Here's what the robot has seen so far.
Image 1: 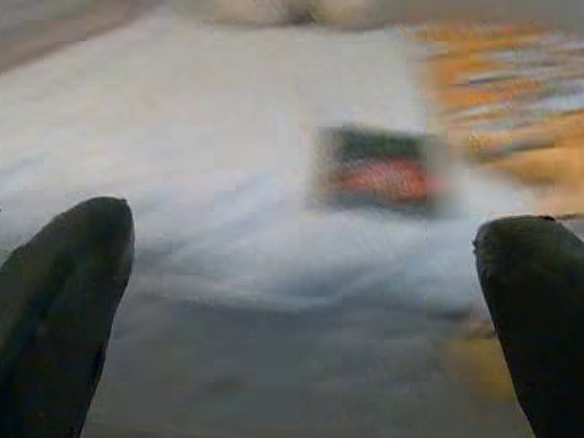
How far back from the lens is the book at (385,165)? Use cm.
71.1 cm.
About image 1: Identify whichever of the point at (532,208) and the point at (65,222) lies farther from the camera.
The point at (532,208).
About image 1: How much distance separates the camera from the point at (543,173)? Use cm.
68.5 cm.
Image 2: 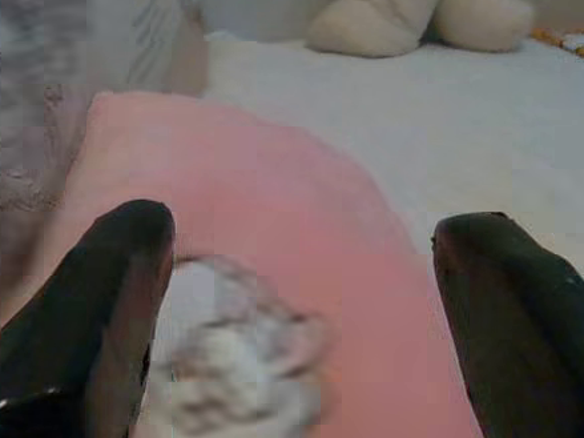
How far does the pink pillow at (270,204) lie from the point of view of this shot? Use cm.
28.9 cm.
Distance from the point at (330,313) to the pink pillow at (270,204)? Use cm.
7.7 cm.
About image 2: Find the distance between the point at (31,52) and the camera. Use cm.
33.8 cm.
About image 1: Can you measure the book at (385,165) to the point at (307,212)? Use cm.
14.1 cm.
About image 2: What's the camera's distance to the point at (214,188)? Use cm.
28.8 cm.
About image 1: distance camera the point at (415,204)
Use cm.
63.5 cm.
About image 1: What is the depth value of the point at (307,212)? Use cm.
63.5 cm.
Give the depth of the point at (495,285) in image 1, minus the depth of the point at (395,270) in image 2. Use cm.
-19.9 cm.
